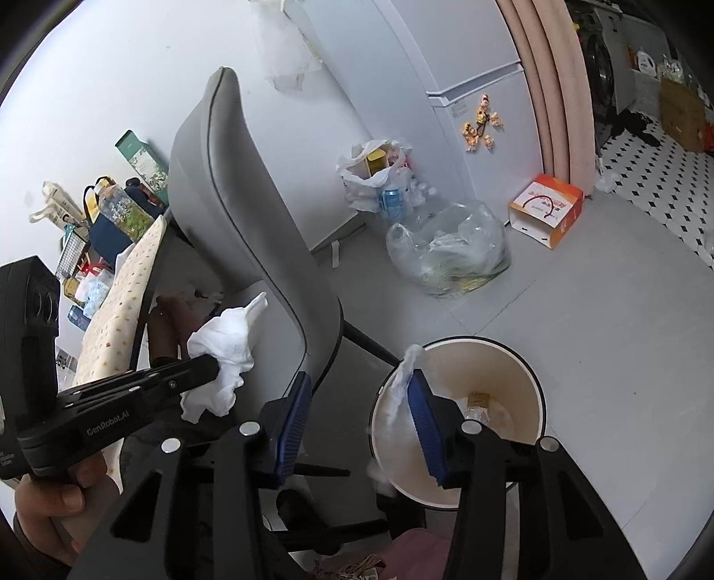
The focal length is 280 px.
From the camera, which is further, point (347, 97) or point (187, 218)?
point (347, 97)

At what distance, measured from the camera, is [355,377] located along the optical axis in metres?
0.91

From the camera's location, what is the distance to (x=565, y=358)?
58.9 cm

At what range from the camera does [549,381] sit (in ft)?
1.93

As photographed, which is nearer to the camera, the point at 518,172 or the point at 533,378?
the point at 533,378

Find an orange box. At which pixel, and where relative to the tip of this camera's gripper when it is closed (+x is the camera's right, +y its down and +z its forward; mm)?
[549,209], offset (655, -367, 598)

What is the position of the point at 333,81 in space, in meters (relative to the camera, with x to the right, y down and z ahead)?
(-0.094, -0.894, 0.817)

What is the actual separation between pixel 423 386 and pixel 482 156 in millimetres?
821

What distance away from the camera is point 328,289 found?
525 millimetres

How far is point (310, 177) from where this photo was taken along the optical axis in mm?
1079

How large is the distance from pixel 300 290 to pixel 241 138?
0.24 m

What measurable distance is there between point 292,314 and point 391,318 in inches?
22.90

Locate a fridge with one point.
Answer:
(469, 67)

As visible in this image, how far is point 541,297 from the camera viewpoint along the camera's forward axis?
715 millimetres

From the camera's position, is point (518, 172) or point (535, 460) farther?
point (518, 172)

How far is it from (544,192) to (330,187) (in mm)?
892

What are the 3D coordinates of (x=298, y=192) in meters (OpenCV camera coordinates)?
(-0.254, -0.493, 1.103)

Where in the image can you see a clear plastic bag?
(451,249)

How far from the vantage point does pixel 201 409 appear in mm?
150

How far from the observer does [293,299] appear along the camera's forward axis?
1.324 feet

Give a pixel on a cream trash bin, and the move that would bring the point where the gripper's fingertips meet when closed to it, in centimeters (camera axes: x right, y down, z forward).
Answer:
(530, 379), offset (21.6, 5.6, 15.5)

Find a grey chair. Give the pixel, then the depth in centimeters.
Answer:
[250,232], 31.9 centimeters
